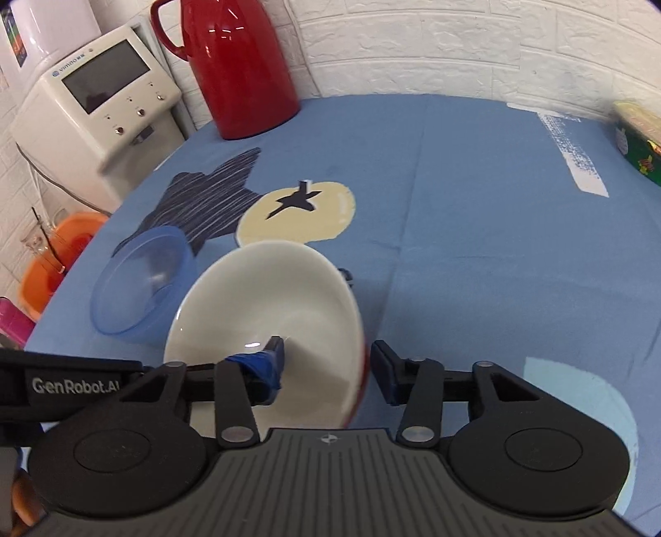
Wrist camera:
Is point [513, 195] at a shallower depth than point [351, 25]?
Yes
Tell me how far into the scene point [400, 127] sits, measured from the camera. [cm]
I'd estimate 33.0 centimeters.
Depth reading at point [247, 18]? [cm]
Its depth is about 29.5 centimeters.
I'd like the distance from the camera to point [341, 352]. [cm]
That's 12.8 centimeters.
